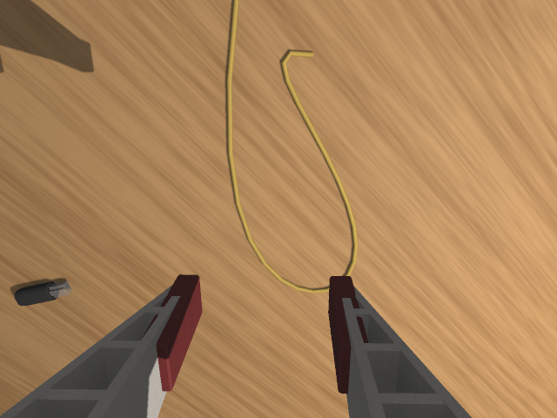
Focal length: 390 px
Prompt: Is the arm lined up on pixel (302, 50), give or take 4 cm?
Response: no

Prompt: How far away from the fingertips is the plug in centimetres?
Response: 32.4 cm

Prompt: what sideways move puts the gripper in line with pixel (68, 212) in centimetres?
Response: 19.1 cm to the left

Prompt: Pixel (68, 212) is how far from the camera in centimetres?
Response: 34.6 cm

